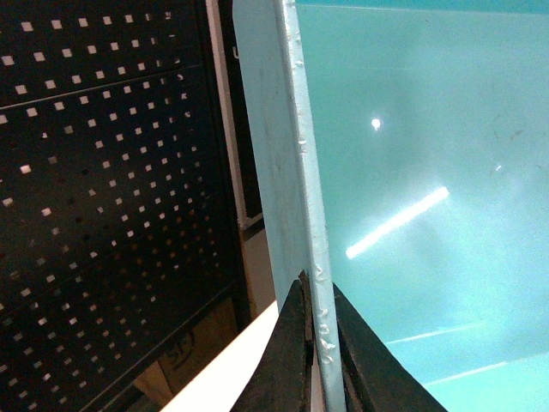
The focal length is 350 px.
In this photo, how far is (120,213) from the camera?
62.1cm

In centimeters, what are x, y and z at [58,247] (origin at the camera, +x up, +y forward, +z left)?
(-5.4, 55.4, 36.0)

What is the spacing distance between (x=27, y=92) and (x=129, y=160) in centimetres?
17.4

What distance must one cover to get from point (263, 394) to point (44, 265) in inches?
24.17

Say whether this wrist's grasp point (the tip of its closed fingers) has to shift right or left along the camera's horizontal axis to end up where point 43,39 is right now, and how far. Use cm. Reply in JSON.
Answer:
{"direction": "left", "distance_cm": 33.0}

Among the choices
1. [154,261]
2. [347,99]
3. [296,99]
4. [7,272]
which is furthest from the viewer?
[154,261]

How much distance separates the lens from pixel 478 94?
0.20 metres

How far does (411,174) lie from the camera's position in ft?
0.64

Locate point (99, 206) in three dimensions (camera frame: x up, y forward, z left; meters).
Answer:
(0.013, 0.591, 0.314)

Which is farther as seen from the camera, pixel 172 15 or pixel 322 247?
pixel 172 15

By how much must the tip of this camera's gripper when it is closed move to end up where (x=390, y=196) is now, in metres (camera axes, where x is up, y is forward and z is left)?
(0.032, 0.088, -0.050)

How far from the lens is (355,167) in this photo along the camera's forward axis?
7.30 inches

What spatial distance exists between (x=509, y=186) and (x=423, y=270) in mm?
79

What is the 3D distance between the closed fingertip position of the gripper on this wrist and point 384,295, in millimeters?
98

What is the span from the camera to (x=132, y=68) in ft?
1.87

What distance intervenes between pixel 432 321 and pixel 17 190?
22.17 inches

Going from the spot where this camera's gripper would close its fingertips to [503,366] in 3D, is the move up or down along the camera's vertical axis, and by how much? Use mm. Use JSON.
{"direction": "down", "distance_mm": 64}

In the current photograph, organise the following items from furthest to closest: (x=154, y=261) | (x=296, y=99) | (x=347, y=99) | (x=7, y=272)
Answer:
(x=154, y=261), (x=7, y=272), (x=347, y=99), (x=296, y=99)

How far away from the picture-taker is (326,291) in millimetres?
79

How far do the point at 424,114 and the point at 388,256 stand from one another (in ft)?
0.29

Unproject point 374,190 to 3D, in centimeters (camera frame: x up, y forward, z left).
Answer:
(1.3, 18.7, -4.9)

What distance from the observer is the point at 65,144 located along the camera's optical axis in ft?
1.73

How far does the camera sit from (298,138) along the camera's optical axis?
0.230 ft

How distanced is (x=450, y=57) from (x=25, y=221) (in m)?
0.58

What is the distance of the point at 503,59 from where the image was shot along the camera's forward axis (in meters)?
0.20

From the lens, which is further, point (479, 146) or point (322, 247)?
point (479, 146)
